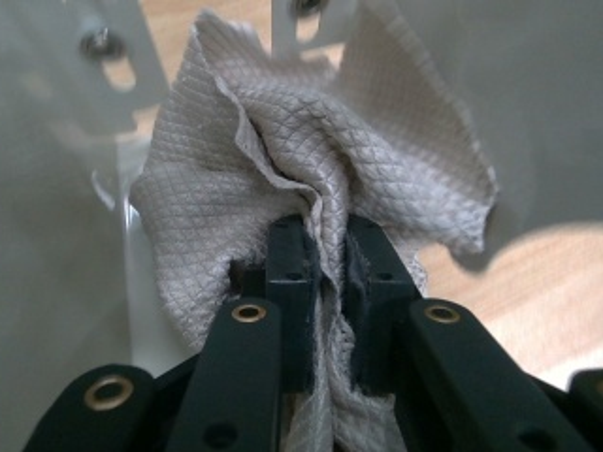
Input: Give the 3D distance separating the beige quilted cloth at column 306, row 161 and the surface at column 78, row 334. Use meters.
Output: 0.080 m.
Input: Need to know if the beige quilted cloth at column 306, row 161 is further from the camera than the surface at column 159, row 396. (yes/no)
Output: Yes.
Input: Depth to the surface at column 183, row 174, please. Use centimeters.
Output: 9.6 cm.
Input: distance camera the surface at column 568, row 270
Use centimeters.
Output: 12.8 cm.
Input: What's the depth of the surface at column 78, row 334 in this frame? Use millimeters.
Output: 111 mm.
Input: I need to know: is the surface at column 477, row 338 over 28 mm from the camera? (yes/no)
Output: Yes.
